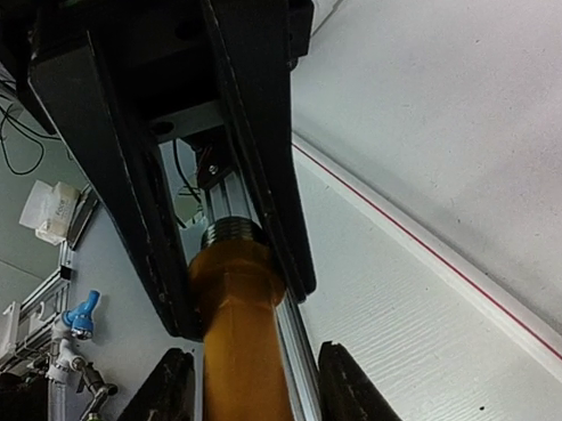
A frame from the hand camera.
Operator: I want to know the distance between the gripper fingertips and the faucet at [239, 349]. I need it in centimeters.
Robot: 2.1
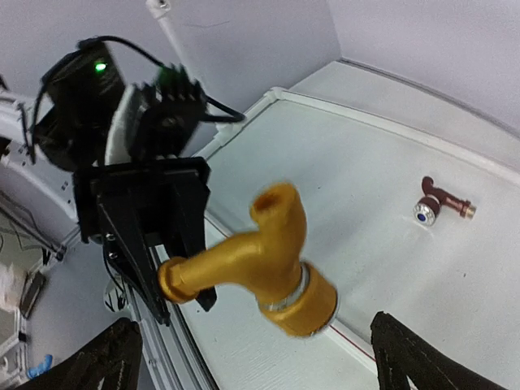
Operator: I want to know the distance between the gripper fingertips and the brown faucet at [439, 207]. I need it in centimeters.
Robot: 39.0
